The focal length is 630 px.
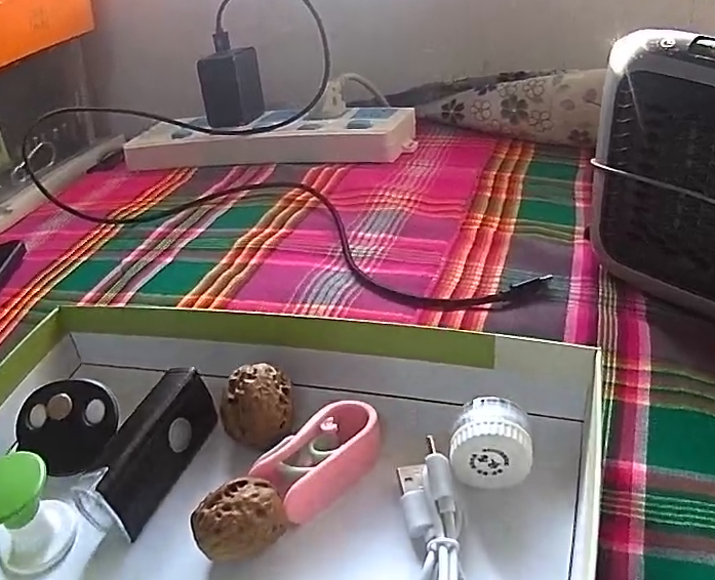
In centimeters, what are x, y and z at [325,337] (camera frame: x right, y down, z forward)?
(-1.2, 1.8, 24.0)

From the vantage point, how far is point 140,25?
2.061 ft

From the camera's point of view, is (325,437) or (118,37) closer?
(325,437)

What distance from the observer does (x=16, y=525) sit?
185 mm

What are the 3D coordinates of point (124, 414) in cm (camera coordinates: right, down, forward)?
(-10.2, 5.0, 25.9)

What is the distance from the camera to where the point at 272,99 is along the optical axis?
0.626 meters

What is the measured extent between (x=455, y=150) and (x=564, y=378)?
318mm

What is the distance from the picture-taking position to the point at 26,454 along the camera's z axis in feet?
0.650

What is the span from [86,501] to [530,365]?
16.1 centimetres

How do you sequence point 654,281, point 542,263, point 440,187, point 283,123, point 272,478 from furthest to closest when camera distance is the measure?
point 283,123, point 440,187, point 542,263, point 654,281, point 272,478

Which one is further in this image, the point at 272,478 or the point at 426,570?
the point at 272,478

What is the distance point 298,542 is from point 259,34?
538 mm

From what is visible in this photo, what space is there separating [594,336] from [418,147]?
0.933ft

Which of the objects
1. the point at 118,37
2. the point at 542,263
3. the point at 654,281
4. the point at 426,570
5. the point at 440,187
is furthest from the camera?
the point at 118,37

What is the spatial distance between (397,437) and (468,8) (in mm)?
436

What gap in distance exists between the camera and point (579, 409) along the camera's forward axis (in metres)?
0.220

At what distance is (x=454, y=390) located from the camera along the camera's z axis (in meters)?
0.234

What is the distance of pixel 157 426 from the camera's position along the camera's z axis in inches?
8.25

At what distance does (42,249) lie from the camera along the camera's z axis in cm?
43.6

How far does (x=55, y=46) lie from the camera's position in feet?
1.873

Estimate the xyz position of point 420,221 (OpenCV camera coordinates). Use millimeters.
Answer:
(37, -42, 383)

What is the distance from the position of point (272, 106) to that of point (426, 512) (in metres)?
0.523

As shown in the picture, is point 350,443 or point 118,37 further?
point 118,37
